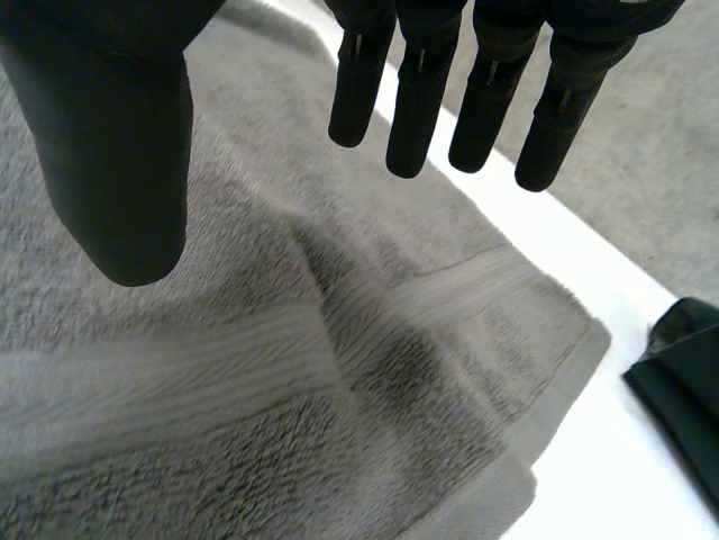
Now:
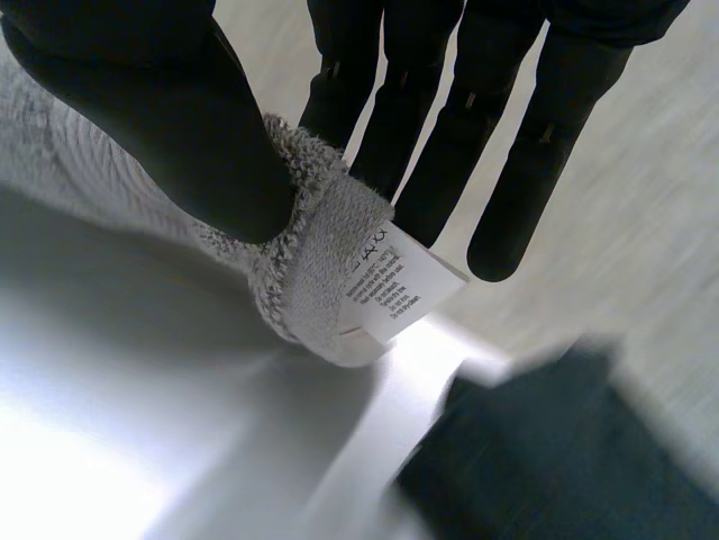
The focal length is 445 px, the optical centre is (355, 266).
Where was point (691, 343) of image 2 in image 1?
out of view
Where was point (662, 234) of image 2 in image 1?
out of view
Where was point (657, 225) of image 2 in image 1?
out of view
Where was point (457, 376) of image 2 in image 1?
[687, 304]
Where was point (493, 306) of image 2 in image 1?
[702, 255]
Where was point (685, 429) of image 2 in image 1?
out of view
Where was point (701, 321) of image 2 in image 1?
out of view
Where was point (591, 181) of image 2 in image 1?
out of view
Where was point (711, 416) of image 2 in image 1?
out of view
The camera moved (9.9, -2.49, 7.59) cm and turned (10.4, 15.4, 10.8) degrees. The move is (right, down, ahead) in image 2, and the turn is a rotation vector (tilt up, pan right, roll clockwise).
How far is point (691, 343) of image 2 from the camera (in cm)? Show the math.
In image 1: out of view, so can't triangulate
Depth by eye ~ 53.1 cm
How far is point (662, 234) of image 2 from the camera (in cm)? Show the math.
In image 1: out of view, so can't triangulate
Depth by eye ~ 51.8 cm
